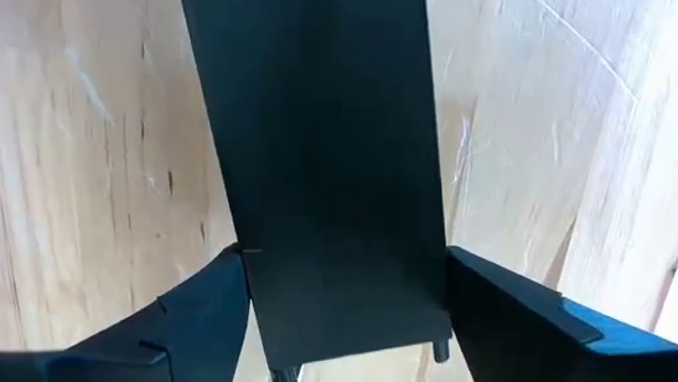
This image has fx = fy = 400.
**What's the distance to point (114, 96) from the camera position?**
123 mm.

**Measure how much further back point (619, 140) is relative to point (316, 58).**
55 mm.

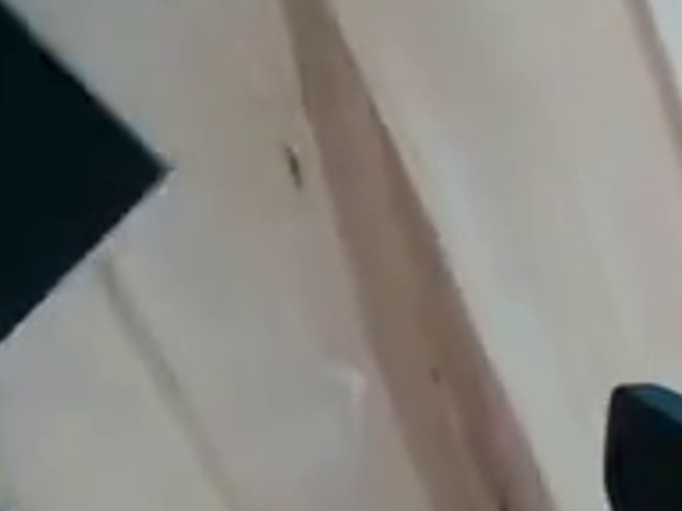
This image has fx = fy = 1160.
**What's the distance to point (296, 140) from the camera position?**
169 mm.

